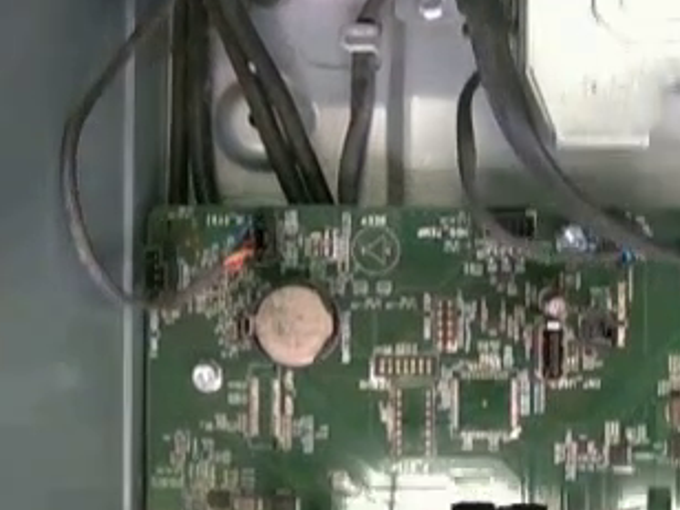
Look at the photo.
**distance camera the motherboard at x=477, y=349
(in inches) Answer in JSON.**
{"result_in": 8.9}

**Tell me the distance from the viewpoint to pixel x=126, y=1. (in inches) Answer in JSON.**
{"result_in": 8.9}

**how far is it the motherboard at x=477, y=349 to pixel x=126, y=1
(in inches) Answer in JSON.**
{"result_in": 4.9}

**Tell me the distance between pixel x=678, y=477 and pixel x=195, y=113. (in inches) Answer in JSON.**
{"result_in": 6.4}

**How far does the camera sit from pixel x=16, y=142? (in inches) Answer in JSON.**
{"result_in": 7.0}

